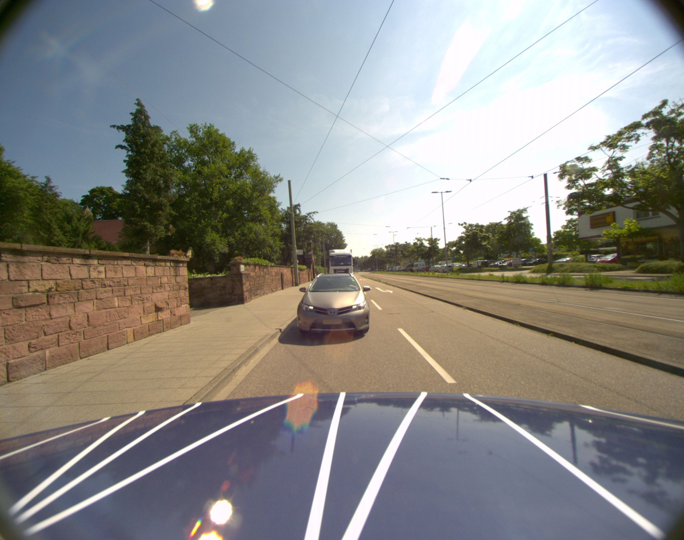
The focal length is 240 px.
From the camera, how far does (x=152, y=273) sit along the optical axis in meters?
5.95

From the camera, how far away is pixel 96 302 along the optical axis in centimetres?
456

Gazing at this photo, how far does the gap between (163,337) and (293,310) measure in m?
4.79

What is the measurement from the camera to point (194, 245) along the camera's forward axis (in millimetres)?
25680

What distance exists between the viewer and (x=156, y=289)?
6.03m

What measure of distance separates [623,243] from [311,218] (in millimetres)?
37793

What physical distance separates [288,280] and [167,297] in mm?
14988

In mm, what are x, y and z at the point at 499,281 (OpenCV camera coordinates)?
(11211, 675, 17287)

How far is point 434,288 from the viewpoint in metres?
16.9

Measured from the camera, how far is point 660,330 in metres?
5.11

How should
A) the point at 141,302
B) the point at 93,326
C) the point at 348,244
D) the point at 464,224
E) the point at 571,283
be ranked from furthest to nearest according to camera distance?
the point at 348,244, the point at 464,224, the point at 571,283, the point at 141,302, the point at 93,326

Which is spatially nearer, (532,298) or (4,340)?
(4,340)

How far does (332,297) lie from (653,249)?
1460 inches

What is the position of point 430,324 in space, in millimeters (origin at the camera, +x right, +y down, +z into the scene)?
(2572, 1530, 7073)

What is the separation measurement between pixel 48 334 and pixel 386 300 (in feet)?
36.8

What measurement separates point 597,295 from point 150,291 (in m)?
15.7

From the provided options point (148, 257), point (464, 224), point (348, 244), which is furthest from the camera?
point (348, 244)

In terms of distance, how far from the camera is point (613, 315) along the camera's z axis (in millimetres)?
6609

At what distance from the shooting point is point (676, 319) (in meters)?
5.82

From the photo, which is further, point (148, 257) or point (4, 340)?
point (148, 257)

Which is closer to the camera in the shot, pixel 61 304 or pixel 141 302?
pixel 61 304

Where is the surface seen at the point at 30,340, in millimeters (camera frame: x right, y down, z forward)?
(-4668, 1010, 3580)

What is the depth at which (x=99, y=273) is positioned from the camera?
4673 mm
